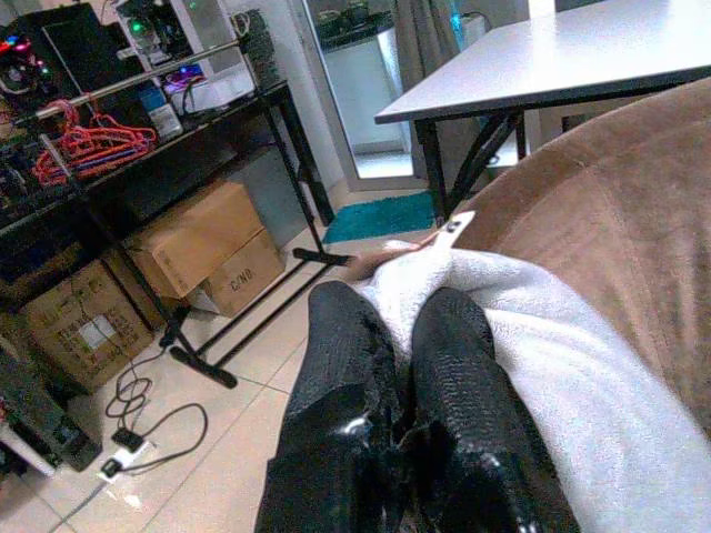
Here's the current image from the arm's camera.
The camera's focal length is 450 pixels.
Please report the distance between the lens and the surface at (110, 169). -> That's 1243 millimetres.
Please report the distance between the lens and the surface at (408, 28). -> That's 1535 millimetres.
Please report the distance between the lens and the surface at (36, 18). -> That's 1070 millimetres.
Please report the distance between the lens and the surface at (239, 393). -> That's 1324 millimetres.
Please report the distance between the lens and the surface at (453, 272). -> That's 105 millimetres.
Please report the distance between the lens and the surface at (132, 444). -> That's 1204 millimetres.
